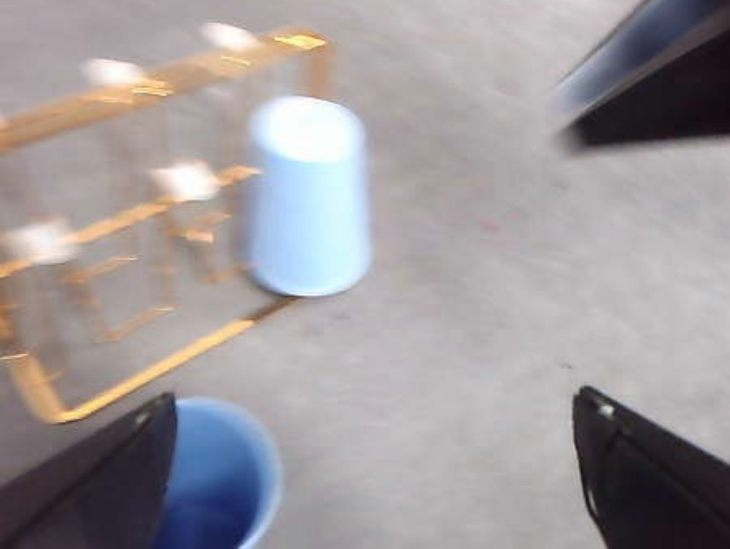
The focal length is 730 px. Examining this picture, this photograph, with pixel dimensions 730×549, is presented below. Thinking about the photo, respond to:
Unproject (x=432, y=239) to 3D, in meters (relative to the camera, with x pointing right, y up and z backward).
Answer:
(0.055, 0.028, -0.597)

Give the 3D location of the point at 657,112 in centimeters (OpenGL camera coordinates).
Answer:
(8.8, 4.8, -21.9)

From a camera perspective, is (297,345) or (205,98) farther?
(205,98)

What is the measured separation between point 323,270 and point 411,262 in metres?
0.108

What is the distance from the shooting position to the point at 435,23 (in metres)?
0.789

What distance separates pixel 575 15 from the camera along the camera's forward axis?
0.841 meters

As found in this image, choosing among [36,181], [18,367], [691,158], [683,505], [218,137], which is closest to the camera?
[683,505]

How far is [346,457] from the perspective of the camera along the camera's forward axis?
469mm

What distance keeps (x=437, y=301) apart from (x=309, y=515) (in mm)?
190

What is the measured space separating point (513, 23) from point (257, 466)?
622mm

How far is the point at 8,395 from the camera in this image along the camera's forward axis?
1.527ft

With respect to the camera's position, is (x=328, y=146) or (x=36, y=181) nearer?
(x=328, y=146)

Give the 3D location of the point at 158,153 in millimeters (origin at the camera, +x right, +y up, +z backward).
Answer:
(-171, 100, -611)

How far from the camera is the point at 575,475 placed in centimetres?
48.2

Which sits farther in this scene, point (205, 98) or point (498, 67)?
point (498, 67)

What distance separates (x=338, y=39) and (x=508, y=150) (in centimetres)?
21.2

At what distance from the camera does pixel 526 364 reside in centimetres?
53.1

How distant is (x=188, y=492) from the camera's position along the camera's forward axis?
16.38 inches

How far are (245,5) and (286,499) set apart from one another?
0.517 metres

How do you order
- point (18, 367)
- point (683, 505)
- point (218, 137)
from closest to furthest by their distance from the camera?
point (683, 505) < point (18, 367) < point (218, 137)

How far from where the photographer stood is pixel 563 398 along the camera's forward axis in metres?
0.517

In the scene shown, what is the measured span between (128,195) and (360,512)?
304 millimetres

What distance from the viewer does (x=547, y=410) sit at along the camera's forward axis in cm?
51.0
